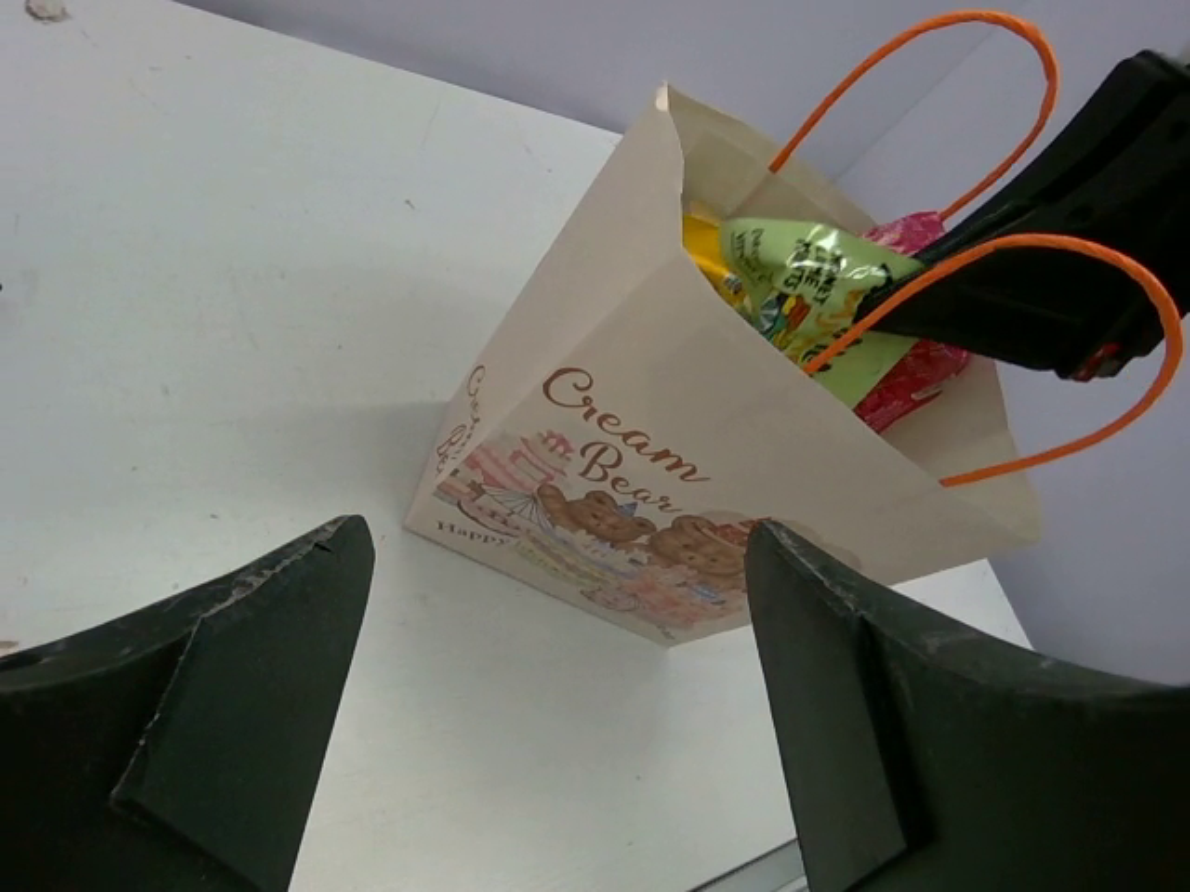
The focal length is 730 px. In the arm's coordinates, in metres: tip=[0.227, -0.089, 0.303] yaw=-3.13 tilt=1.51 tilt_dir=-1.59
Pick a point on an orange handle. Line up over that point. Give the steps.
Orange handle: pixel (1172, 320)
Going straight down, the gripper lands at: (264, 778)
Offset right in the picture ~ 0.195 m
Offset up in the picture ~ 0.107 m
Picture right, in the arm's axes = (cos(yaw), sin(yaw)) = (cos(-3.13), sin(-3.13)) = (-1.000, -0.012)
Picture up, in the arm's axes = (-sin(yaw), cos(yaw)) = (0.012, -1.000)
Move = offset right * picture right + offset up * picture up = 0.195 * (-1.000, -0.012) + 0.107 * (0.012, -1.000) = (-0.194, -0.109) m
Goal = tip + move = (0.227, -0.089) + (-0.194, -0.109) = (0.033, -0.198) m
Distance to move = sqrt((-0.194)**2 + (-0.109)**2) = 0.223 m
Lined up before moving (within 0.02 m)? 0.223 >= 0.02, so no
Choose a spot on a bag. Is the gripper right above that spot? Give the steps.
Bag: pixel (625, 426)
Going straight down, the gripper lands at: (264, 778)
Offset right in the picture ~ 0.089 m
Offset up in the picture ~ 0.130 m
Picture right, in the arm's axes = (cos(yaw), sin(yaw)) = (cos(-3.13), sin(-3.13)) = (-1.000, -0.012)
Picture up, in the arm's axes = (-sin(yaw), cos(yaw)) = (0.012, -1.000)
Move = offset right * picture right + offset up * picture up = 0.089 * (-1.000, -0.012) + 0.130 * (0.012, -1.000) = (-0.087, -0.131) m
Goal = tip + move = (0.227, -0.089) + (-0.087, -0.131) = (0.140, -0.220) m
Distance to move = sqrt((-0.087)**2 + (-0.131)**2) = 0.157 m
Lined up (within 0.02 m)? 0.157 >= 0.02, so no
